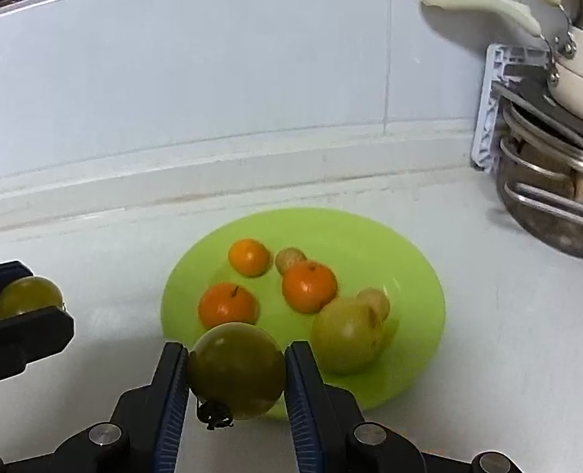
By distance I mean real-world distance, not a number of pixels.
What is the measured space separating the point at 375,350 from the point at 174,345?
0.594 feet

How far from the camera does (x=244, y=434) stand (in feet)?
0.823

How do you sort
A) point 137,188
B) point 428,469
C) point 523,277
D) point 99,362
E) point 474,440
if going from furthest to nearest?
point 137,188 → point 523,277 → point 99,362 → point 474,440 → point 428,469

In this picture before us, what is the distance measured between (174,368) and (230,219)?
0.343 metres

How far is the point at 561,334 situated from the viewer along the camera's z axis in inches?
12.04

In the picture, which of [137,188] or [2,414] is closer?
[2,414]

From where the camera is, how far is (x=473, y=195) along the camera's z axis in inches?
18.66

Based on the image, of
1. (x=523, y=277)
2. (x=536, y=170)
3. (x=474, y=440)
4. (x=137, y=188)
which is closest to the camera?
(x=474, y=440)

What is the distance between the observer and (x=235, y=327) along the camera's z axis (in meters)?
0.116

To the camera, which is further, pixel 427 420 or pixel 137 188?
pixel 137 188

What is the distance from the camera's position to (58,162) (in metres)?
0.418

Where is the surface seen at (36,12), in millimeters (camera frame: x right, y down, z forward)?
(-242, -223, 316)

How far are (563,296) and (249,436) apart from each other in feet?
1.008

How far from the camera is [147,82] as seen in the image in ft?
1.289

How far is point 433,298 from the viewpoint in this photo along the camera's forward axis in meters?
0.319

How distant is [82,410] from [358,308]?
0.205m

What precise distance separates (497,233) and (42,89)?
502 millimetres

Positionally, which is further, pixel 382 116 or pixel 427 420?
pixel 382 116

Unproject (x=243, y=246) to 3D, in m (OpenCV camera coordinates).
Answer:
(-0.040, 0.009, 0.352)

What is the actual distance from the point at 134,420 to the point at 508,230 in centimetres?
43.7

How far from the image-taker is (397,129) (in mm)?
491

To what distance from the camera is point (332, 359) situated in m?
0.265

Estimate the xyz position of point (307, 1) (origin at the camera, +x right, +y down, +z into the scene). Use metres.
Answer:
(0.022, -0.235, 0.379)
